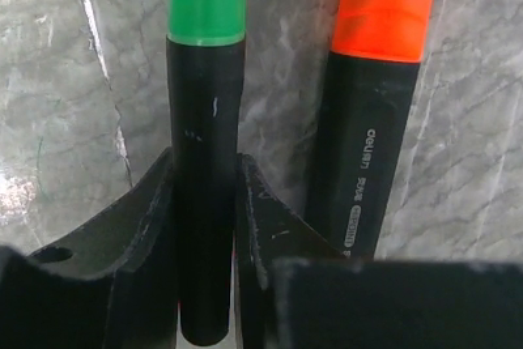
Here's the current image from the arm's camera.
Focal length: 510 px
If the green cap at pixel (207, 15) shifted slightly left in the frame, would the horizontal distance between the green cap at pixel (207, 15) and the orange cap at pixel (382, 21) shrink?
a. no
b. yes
a
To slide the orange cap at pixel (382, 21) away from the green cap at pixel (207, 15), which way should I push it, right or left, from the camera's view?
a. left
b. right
b
